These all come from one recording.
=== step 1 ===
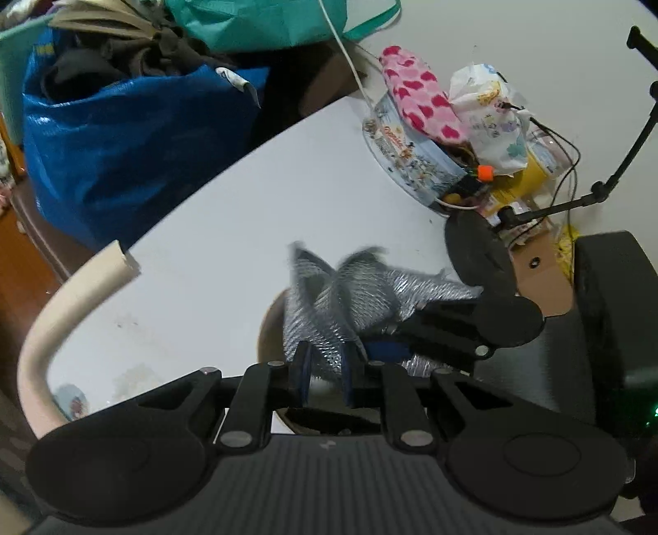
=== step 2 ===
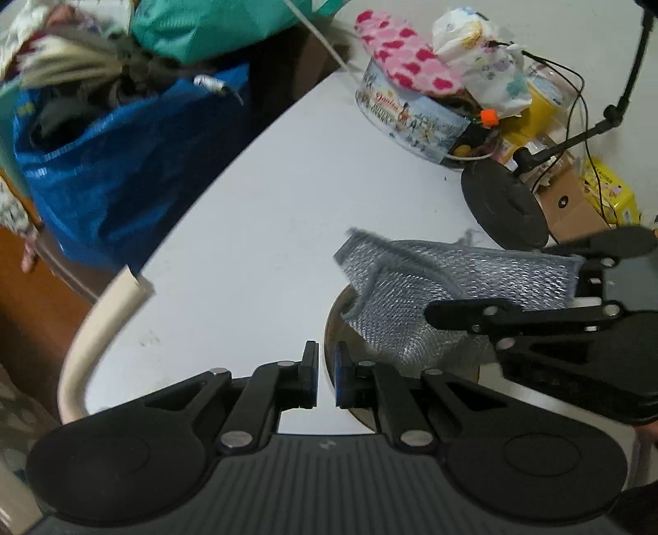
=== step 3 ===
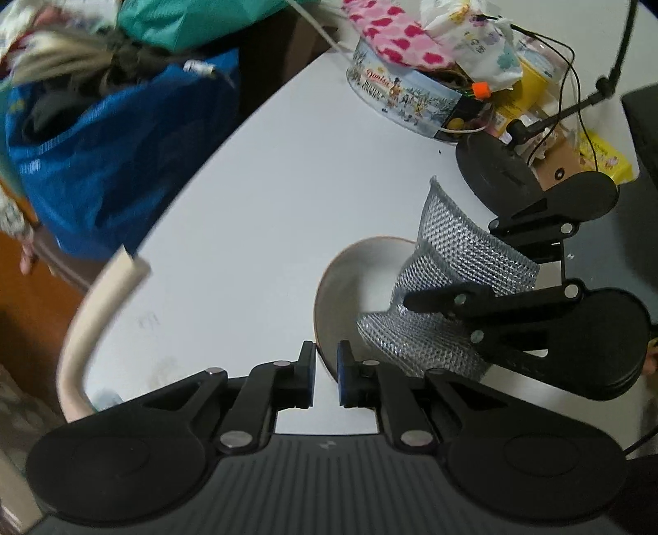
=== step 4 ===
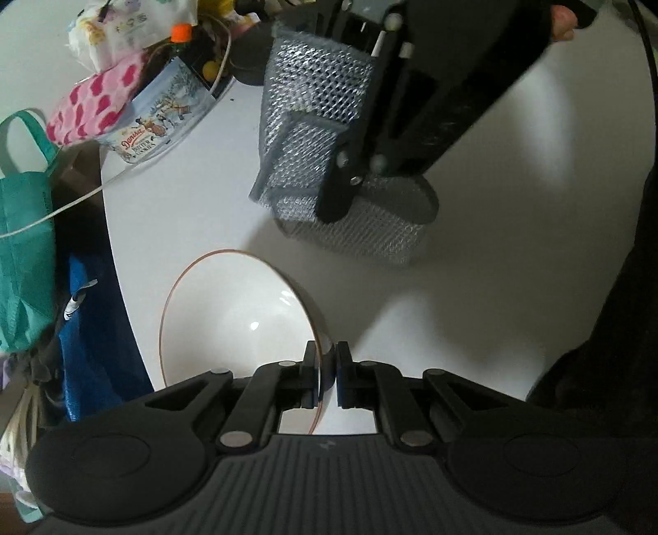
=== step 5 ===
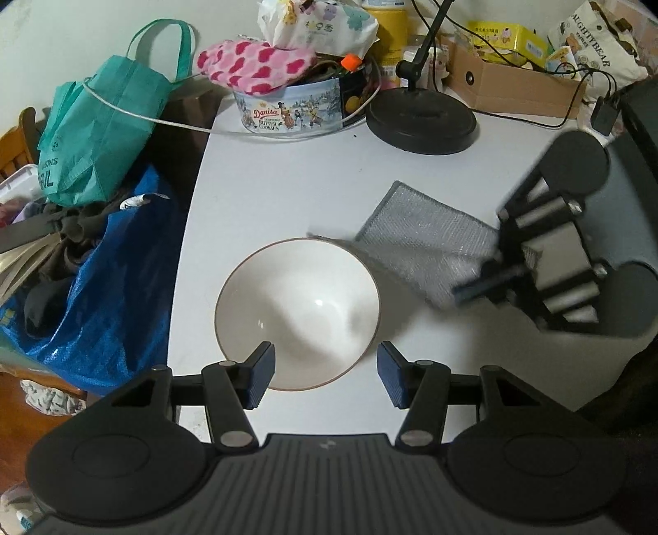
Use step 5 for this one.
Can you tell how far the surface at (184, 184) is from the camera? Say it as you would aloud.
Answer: Fifty-four centimetres
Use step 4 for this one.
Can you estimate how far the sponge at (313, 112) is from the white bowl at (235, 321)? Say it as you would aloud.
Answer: Thirteen centimetres
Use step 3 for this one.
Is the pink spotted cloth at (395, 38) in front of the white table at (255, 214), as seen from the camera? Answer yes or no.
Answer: No
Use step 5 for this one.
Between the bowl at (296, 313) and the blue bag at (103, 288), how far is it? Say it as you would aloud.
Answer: Twenty-seven centimetres
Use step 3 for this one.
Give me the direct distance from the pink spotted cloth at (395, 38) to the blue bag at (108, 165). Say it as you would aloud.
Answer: Thirty-nine centimetres
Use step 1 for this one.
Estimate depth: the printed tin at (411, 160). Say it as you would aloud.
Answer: Thirty-nine centimetres
